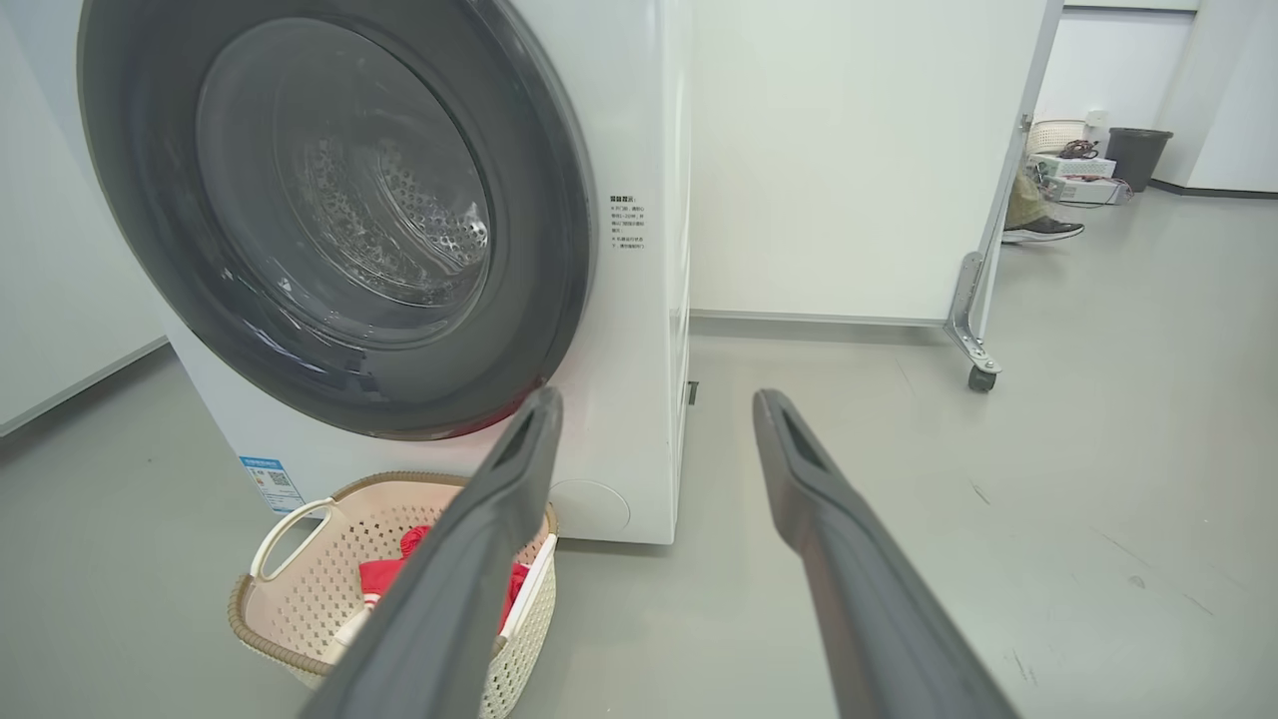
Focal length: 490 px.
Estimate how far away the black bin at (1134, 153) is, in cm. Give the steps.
Physical size: about 24.1 cm
Edge pixels: (1108, 140), (1156, 164)
Apparent size = sqrt((1156 - 1108)^2 + (164 - 140)^2) = 54 px
Distance = focal length * physical size / apparent size = 490 * 24.1 / 54 = 218.7 cm
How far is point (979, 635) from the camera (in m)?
0.51
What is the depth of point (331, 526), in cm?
53.0
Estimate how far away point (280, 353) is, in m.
0.48
